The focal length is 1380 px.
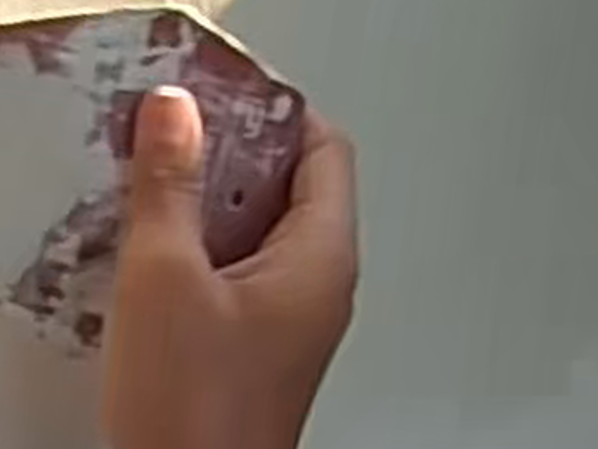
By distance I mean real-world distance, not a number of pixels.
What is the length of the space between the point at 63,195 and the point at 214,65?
57 millimetres

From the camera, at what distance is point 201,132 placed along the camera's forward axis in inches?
15.55

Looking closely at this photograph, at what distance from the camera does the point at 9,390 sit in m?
0.431

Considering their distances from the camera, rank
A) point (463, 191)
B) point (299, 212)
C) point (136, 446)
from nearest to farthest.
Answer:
point (136, 446), point (299, 212), point (463, 191)

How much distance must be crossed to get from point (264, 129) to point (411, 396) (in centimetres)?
18.9

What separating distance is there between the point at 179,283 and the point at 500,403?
10.31 inches

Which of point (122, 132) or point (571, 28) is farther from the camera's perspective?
point (571, 28)

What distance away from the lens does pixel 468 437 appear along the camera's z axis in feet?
1.883

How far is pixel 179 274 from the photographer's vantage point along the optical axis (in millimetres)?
356

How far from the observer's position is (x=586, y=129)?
59.3 centimetres

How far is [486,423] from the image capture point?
580mm

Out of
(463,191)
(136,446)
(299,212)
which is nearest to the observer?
(136,446)

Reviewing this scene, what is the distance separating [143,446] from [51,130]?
97 millimetres

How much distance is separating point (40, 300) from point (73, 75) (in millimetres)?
65

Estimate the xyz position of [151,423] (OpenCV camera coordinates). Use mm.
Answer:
(-37, 50, 352)

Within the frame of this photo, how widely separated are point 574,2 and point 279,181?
0.741ft

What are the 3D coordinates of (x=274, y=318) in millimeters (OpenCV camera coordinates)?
(-6, 24, 361)

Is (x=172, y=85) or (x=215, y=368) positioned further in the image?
(x=172, y=85)

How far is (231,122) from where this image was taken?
15.78 inches

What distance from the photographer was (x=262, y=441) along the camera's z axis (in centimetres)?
36.1

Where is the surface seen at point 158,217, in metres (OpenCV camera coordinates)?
(-0.037, -0.002, 0.370)

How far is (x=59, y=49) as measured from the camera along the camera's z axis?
392mm

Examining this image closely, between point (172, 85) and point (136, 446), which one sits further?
point (172, 85)
